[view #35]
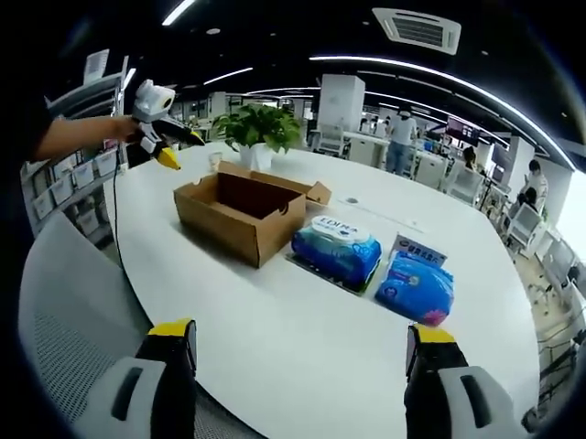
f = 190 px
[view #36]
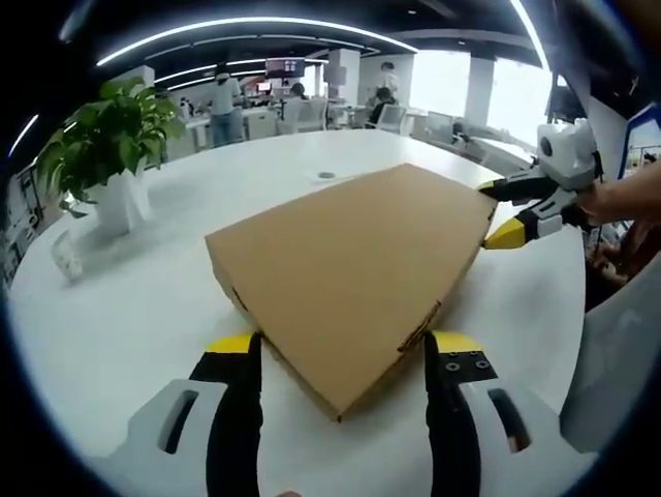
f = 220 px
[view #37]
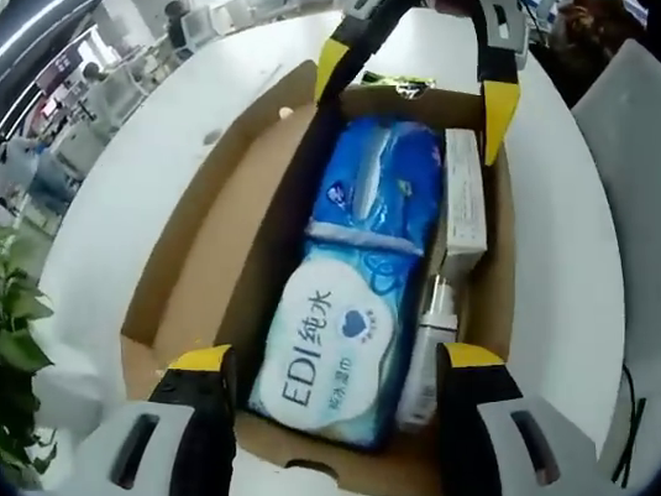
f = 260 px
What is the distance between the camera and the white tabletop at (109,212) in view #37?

About 38.4 centimetres.

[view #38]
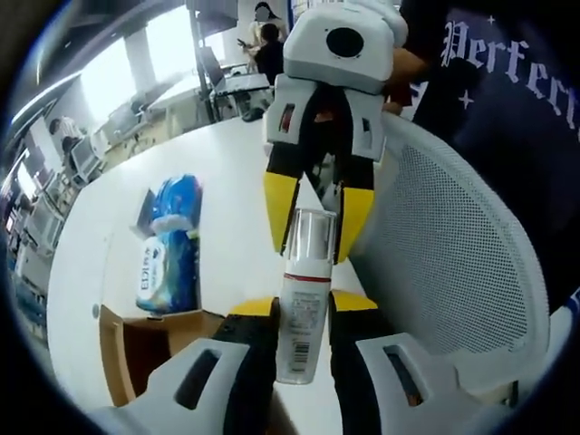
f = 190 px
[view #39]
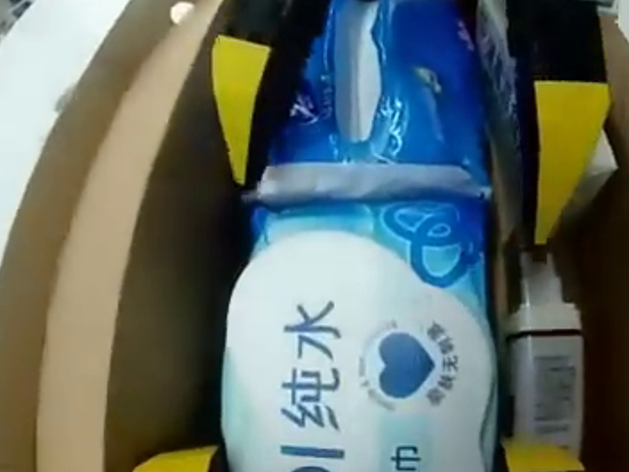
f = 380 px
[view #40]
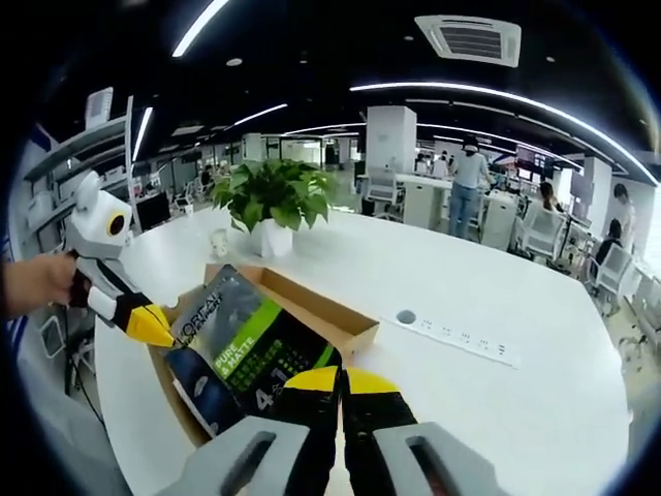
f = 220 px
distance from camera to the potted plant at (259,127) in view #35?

About 66.3 centimetres.

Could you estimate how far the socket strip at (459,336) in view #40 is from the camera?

About 36.2 centimetres.

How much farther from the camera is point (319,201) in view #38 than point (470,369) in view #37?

30.6 centimetres.

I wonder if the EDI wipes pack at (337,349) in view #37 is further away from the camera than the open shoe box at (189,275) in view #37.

No.

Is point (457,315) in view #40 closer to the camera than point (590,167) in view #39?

No.

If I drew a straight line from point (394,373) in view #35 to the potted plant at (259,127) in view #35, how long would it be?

About 82.4 centimetres.

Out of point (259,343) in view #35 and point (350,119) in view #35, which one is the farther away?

Point (350,119) in view #35.

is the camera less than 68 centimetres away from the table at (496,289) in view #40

Yes.

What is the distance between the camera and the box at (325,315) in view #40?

About 39.3 centimetres.

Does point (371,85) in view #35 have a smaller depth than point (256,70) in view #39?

No.

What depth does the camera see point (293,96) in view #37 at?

About 24.7 centimetres.

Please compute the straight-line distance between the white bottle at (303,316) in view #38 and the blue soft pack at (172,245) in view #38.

About 26.6 centimetres.

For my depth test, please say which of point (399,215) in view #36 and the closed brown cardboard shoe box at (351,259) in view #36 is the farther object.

Point (399,215) in view #36.

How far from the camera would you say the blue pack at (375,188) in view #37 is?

About 19.2 centimetres.

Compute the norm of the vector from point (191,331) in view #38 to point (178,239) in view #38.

About 15.7 centimetres.

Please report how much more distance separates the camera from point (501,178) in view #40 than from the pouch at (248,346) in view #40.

About 378.2 centimetres.

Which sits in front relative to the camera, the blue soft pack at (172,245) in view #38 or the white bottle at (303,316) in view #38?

The white bottle.

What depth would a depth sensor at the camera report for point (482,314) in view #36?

About 20.5 centimetres.

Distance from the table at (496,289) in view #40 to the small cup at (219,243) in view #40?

About 86.5 centimetres.

